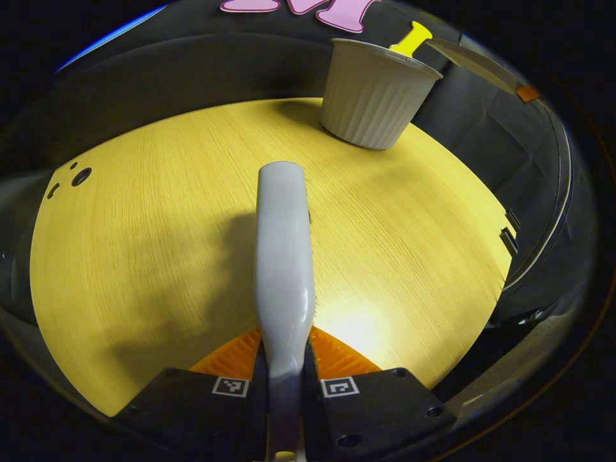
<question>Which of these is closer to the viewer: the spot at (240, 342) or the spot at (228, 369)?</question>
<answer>spot at (228, 369)</answer>
